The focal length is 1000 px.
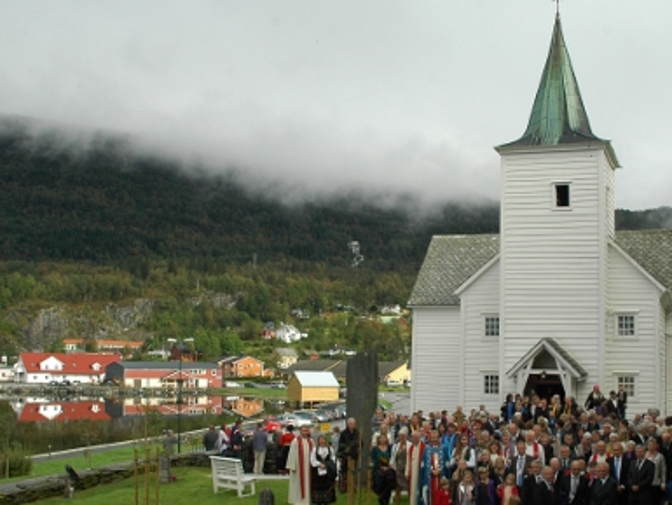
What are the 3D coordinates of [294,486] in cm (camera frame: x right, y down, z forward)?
(-86, 487, 2087)

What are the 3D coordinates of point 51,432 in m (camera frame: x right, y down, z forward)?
(-18.79, 11.92, 67.70)

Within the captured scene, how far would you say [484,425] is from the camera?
21118 mm

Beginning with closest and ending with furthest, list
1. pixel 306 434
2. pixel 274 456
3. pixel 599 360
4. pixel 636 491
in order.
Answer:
pixel 636 491 → pixel 306 434 → pixel 274 456 → pixel 599 360

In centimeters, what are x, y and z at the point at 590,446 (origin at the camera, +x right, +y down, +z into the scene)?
(465, 354, 1795)

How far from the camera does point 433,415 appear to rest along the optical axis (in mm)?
23017

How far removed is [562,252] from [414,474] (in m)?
15.6

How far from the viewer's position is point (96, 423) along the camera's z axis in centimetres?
7965

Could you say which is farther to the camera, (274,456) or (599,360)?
(599,360)

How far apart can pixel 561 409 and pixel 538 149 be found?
1020cm

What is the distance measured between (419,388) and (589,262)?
946 centimetres

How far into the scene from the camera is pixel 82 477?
85.3 feet

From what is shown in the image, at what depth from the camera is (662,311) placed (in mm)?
33349

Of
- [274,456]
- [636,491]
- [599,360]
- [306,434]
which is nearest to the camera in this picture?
[636,491]

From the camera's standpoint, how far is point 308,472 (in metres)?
20.7

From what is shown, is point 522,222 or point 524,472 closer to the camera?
point 524,472

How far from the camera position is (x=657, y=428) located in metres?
18.7

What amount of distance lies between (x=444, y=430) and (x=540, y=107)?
17.7m

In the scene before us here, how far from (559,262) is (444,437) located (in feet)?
47.5

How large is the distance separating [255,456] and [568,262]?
13034 mm

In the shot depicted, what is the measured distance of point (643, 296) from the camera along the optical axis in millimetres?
32974

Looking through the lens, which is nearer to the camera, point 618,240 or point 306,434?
point 306,434

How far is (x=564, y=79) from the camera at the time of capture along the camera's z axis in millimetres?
35584
